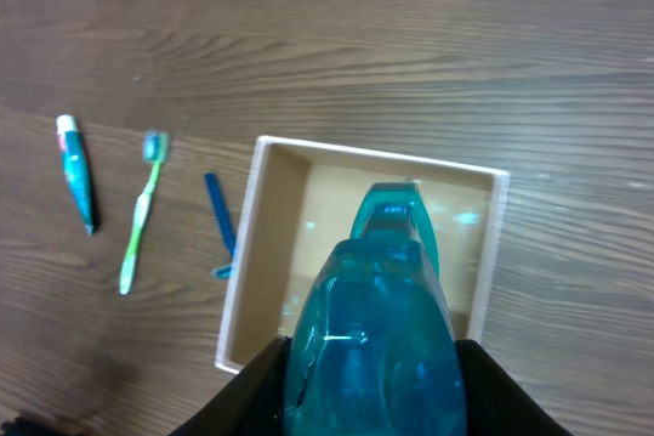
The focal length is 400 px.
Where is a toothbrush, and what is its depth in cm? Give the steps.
Location: (158, 139)
Edge pixels: (130, 288), (158, 131)
Size in pixels = sqrt((158 - 130)^2 + (288 - 131)^2) = 159 px
Real size: about 18.2 cm
Depth = focal length * real size / size in pixels = 400 * 18.2 / 159 = 45.8 cm
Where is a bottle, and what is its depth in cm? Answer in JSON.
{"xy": [373, 386], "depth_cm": 7.3}
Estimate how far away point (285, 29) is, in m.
0.425
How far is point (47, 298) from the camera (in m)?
0.475
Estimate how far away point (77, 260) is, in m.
0.469
